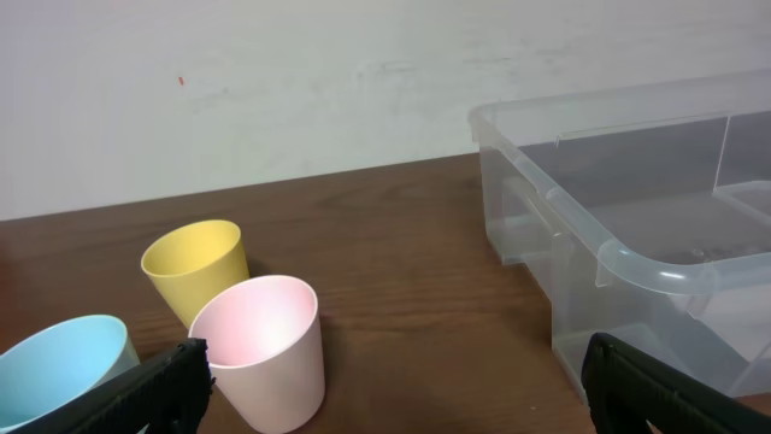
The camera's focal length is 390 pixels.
Q1. If this photo were cropped to just its left half, would most of the yellow cup near <183, 275> survive the crop?
A1. Yes

Q2. Which side of centre, right or left, is the only one the yellow cup near <183, 275> is absent from?
A2. Right

Q3. If a curtain were drawn across the photo starting from the left edge, would the container near <628, 169> be hidden before the centre is?
A3. No

Q4. For someone standing in front of the camera and facing it, is the pink cup near <255, 323> to their right or left?
A4. Right

